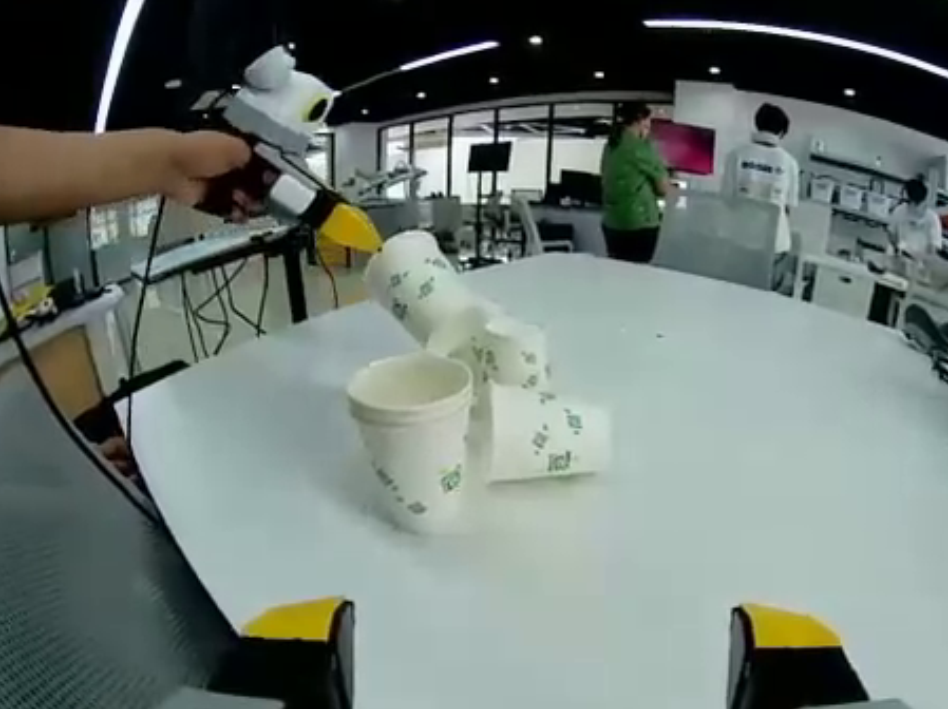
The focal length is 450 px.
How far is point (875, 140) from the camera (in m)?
3.057
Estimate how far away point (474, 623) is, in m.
0.204
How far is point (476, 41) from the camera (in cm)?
334.1
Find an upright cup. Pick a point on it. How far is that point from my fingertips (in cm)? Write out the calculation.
Where the fingertips would meet: at (573, 574), depth: about 12.8 cm
Upright cup: at (416, 433), depth: about 23.3 cm
Ahead = object depth - fingertip depth = 23.3 - 12.8 = 10.5 cm
Right of the fingertips: about -7.5 cm
Down from the fingertips: about -3.4 cm
Total distance = sqrt(ahead^2 + right^2 + down^2) = sqrt(10.5^2 + (-7.5)^2 + (-3.4)^2) = 13.3 cm
